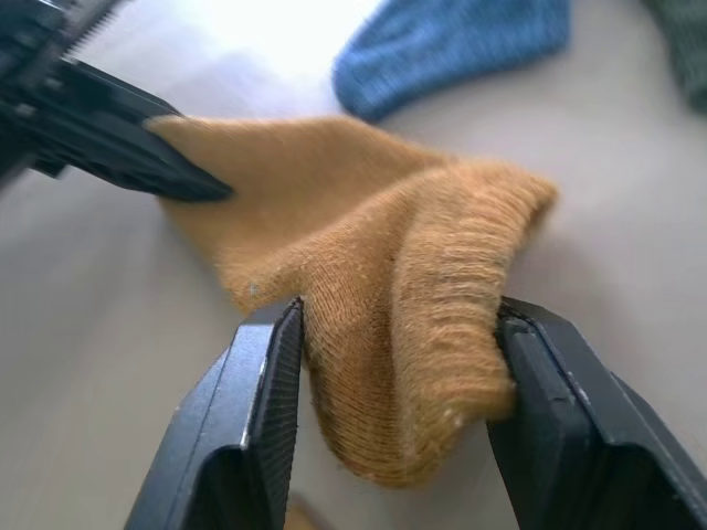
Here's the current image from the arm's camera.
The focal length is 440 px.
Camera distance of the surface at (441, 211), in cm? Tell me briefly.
Roughly 9.4 cm.
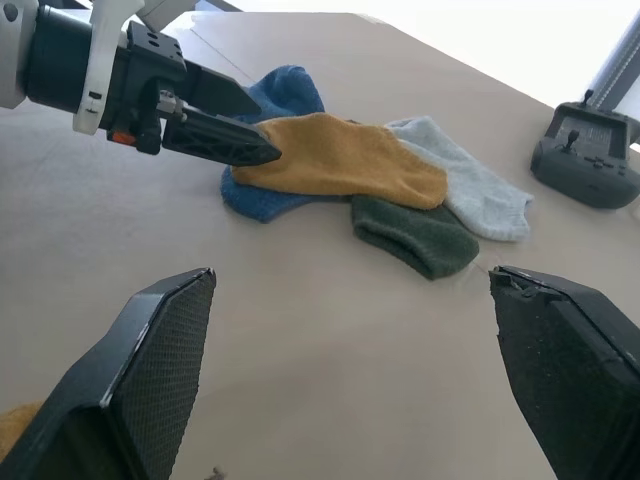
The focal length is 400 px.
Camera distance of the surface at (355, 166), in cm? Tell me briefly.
Roughly 29.3 cm.
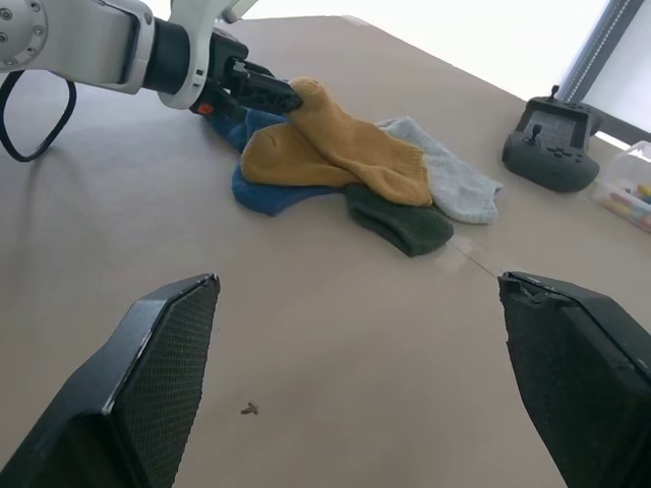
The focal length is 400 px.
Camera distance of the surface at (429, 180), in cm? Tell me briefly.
Roughly 38.3 cm.
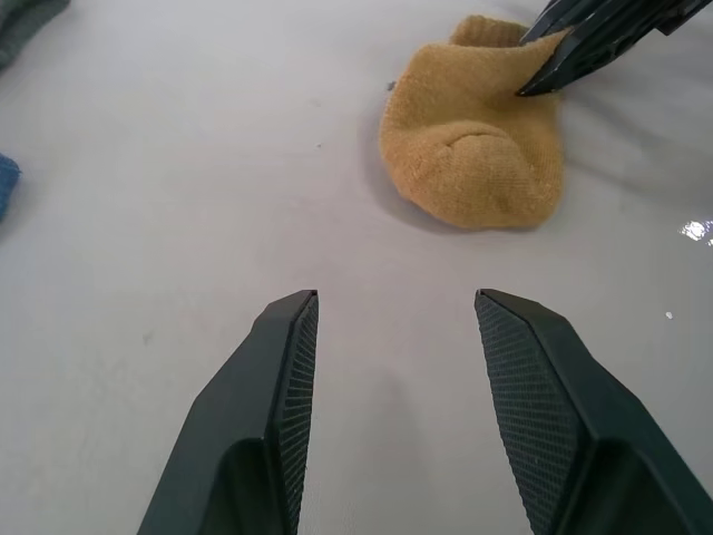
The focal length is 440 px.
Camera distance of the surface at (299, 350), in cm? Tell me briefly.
Roughly 7.6 cm.
